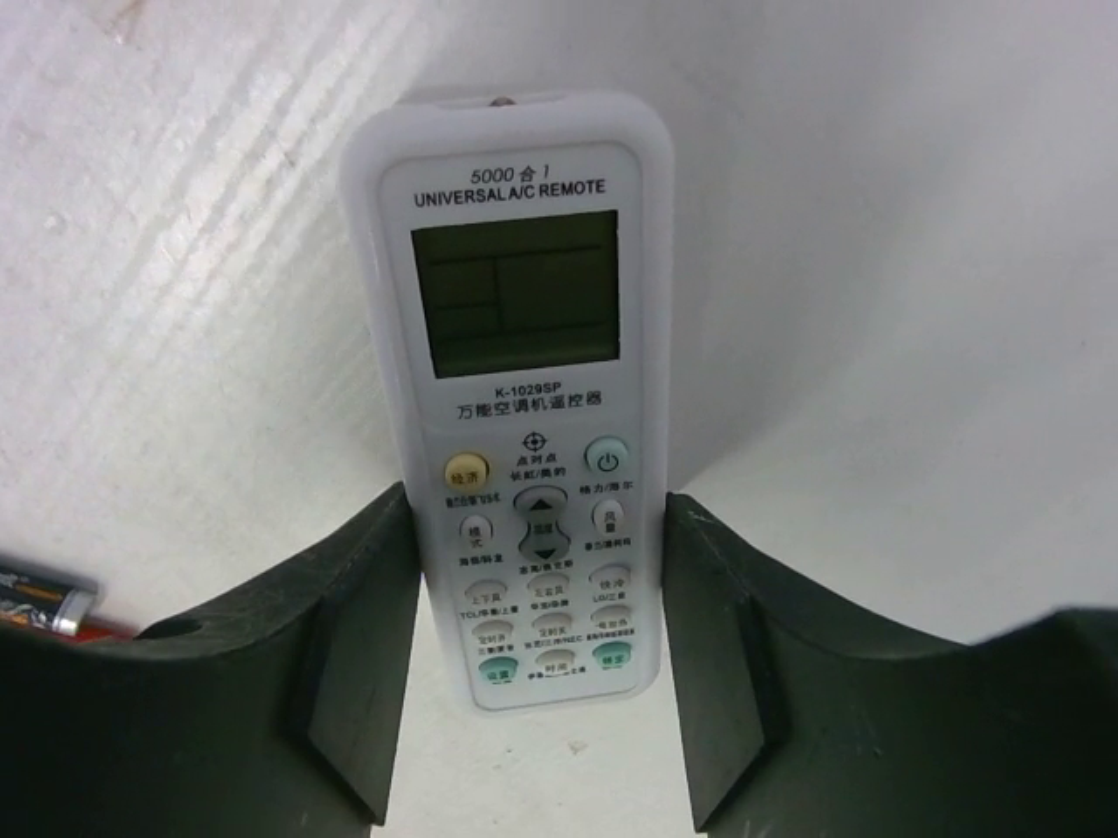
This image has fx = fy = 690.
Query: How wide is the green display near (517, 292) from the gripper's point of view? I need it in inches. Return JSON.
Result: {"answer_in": 1.2}
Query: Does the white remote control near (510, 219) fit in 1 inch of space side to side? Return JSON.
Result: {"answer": false}
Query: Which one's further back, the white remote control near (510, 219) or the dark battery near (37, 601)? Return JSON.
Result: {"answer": "dark battery"}
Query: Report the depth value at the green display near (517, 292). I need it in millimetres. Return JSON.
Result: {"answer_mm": 107}
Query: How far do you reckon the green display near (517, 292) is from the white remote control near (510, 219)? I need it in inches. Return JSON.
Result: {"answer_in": 0.4}
